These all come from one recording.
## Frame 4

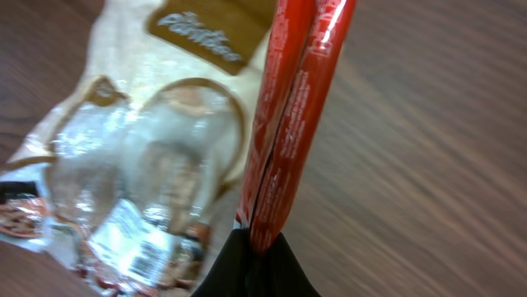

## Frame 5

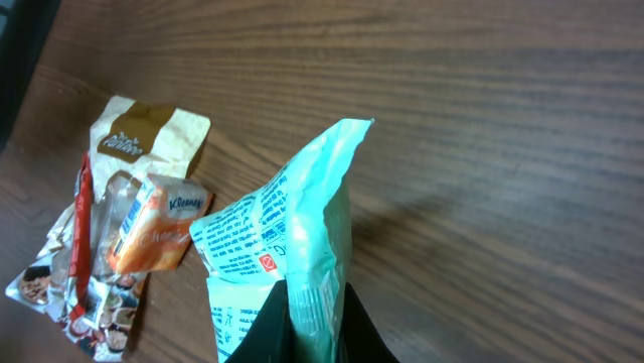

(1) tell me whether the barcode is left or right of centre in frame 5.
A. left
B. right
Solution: A.
